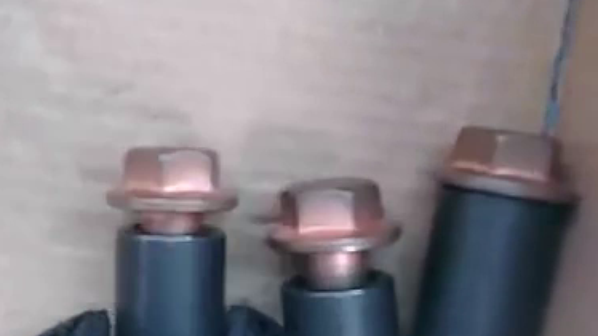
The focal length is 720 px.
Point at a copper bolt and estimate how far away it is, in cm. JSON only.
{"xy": [331, 223], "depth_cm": 11.7}
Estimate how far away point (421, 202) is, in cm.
13.8
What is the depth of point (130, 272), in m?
0.12
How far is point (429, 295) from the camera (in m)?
0.13
